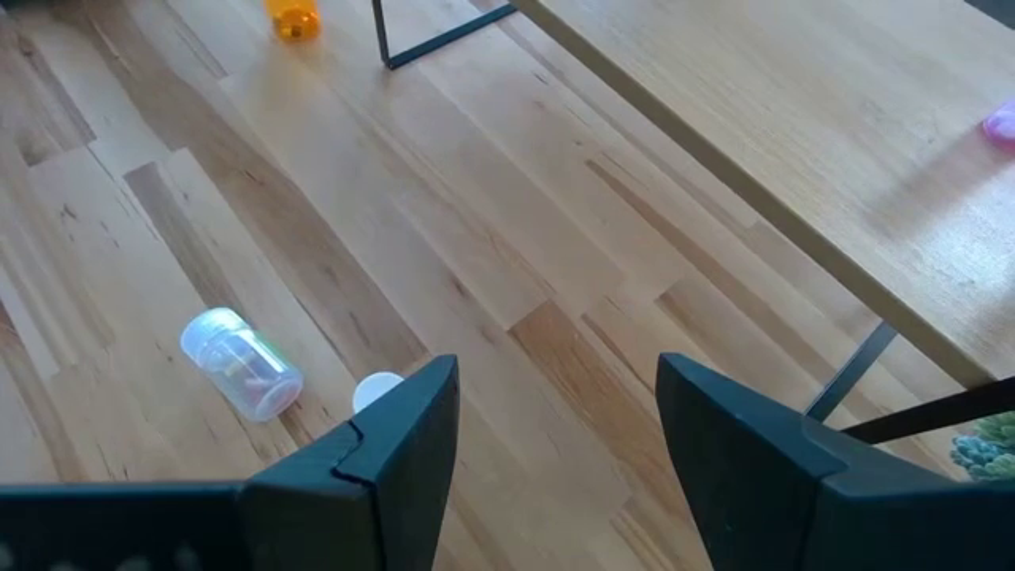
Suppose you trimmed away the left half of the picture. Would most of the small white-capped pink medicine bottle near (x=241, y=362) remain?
no
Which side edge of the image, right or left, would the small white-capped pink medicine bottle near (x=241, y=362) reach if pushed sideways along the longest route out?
right
